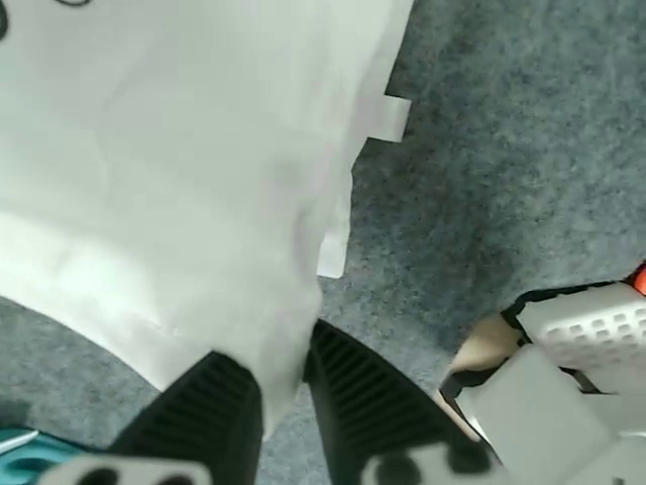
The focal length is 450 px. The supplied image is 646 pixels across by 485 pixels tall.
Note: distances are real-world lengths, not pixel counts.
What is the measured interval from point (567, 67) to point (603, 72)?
0.047 ft

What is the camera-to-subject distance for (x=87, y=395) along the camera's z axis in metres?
0.184

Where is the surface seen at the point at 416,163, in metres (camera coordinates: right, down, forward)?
(0.034, -0.029, 0.162)

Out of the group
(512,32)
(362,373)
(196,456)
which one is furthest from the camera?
(512,32)

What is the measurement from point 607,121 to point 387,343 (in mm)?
122

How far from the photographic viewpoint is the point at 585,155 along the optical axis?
17.3 cm

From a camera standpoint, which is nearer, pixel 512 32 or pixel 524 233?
pixel 512 32

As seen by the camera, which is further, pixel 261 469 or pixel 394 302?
pixel 261 469

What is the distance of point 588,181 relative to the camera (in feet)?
0.587

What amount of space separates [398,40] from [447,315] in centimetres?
11.7

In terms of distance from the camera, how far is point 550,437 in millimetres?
166

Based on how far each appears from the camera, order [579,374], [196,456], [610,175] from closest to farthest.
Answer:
1. [196,456]
2. [610,175]
3. [579,374]

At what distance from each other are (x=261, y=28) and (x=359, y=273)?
9.6 centimetres

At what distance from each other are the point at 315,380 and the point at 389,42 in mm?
98

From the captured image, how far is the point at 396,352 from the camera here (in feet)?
0.678

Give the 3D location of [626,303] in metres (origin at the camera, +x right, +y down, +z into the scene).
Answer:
(0.138, 0.027, 0.207)

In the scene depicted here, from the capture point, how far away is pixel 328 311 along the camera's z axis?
0.617 ft

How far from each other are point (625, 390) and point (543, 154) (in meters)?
0.124

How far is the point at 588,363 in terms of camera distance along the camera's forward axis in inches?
8.58

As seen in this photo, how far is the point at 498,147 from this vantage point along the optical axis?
165 mm

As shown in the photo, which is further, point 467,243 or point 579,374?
point 579,374

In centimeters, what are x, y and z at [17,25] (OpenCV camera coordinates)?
(-7.5, -5.4, 11.1)

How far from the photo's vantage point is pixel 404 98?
150mm
